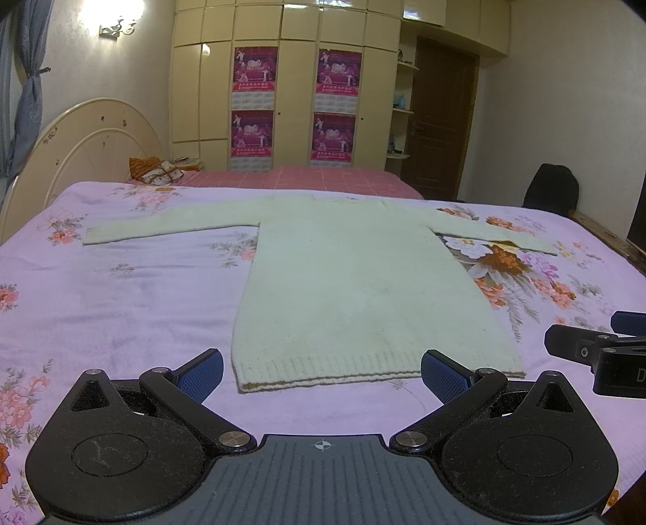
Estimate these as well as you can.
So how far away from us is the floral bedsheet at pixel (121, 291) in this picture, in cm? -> 37.1 centimetres from the camera.
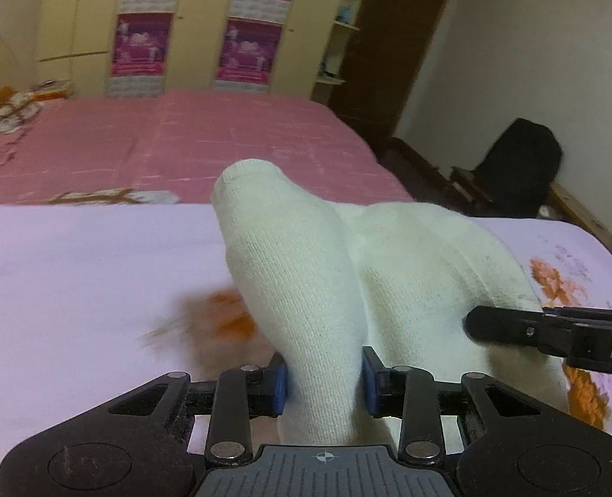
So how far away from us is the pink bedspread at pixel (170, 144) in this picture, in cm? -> 102.7 centimetres from the camera.
